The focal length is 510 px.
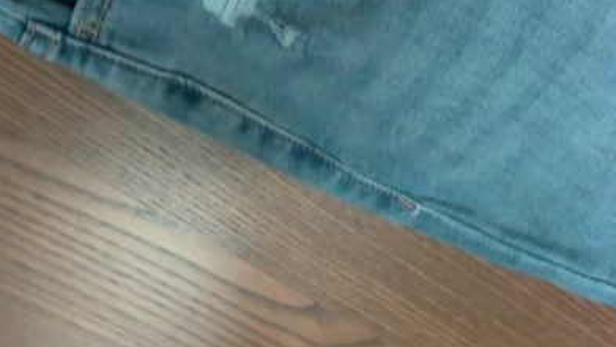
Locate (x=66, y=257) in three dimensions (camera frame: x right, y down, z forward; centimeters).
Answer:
(-11.3, 3.9, 23.0)

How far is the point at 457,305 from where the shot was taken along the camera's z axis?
0.248 meters

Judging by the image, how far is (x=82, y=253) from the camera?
229mm

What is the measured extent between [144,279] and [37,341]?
74 mm

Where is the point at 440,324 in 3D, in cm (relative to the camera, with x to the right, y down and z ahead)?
(6.6, 7.5, 25.3)

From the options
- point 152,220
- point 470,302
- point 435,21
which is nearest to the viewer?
point 435,21

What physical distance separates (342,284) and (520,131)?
0.333 ft

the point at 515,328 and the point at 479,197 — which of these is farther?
the point at 515,328

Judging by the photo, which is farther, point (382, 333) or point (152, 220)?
point (382, 333)

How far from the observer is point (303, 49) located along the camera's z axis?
195 mm

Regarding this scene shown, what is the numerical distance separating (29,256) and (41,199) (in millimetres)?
33

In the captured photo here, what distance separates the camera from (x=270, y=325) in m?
0.250

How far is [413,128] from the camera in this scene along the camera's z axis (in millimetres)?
210

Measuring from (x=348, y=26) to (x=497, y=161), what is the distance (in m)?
0.083

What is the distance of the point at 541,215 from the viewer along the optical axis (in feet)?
0.749

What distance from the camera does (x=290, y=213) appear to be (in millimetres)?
224

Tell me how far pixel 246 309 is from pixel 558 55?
0.562 ft

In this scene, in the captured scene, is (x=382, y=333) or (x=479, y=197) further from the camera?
(x=382, y=333)

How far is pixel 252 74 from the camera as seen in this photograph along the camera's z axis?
19.8 centimetres

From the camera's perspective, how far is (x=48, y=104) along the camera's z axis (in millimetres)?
200

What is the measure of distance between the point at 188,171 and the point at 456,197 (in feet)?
0.376

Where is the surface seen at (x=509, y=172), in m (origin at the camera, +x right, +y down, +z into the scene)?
(0.084, 0.000, 0.219)

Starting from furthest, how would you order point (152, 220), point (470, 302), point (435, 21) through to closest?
1. point (470, 302)
2. point (152, 220)
3. point (435, 21)
